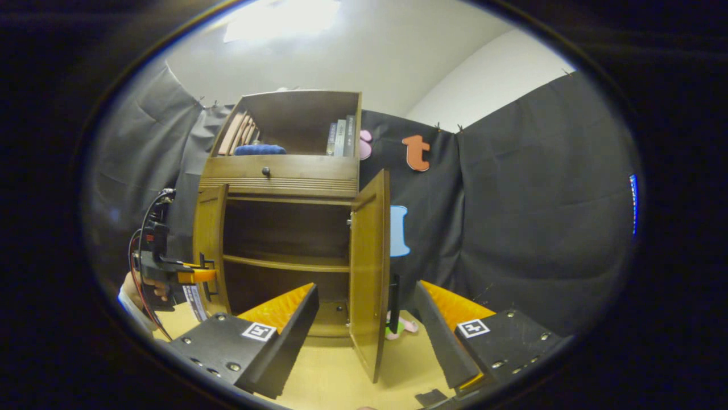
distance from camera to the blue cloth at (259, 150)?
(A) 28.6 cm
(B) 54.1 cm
B
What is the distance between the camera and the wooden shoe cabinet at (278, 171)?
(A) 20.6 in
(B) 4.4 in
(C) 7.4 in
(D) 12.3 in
A
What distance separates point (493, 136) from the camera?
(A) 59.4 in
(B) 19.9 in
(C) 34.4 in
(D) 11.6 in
C
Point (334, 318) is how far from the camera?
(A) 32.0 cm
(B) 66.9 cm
B
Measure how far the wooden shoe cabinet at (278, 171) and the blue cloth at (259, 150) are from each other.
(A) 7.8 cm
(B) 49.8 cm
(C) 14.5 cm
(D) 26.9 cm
C
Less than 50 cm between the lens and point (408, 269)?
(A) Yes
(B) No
B
